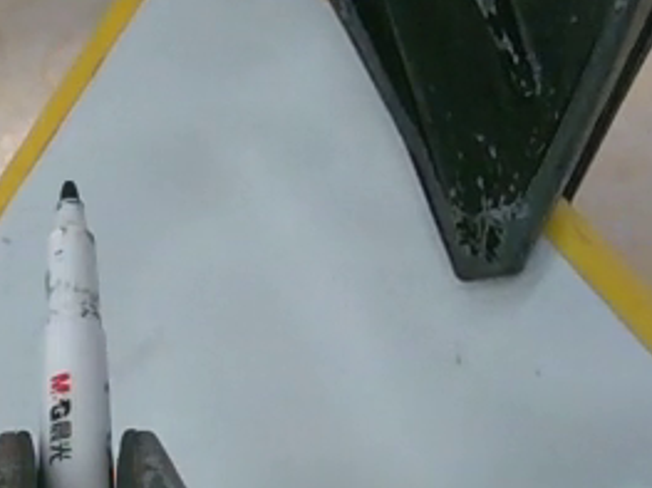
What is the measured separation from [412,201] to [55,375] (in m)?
0.09

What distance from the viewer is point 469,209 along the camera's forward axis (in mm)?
199

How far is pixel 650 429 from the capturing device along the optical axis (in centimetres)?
20.6

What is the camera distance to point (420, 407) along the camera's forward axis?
22.4cm

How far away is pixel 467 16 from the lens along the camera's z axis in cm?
18.9

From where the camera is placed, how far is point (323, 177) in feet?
0.73

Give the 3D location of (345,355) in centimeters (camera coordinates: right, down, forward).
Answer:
(0.3, 2.4, 23.0)

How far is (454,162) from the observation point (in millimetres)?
198

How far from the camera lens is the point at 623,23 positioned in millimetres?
179

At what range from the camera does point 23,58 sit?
0.44 metres

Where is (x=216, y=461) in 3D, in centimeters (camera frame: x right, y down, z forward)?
(-2.6, 5.1, 25.0)

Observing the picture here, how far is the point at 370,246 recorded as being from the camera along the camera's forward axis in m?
0.22

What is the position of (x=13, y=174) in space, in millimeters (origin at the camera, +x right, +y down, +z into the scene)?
(-79, -18, 262)

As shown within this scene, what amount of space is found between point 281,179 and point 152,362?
5.7cm
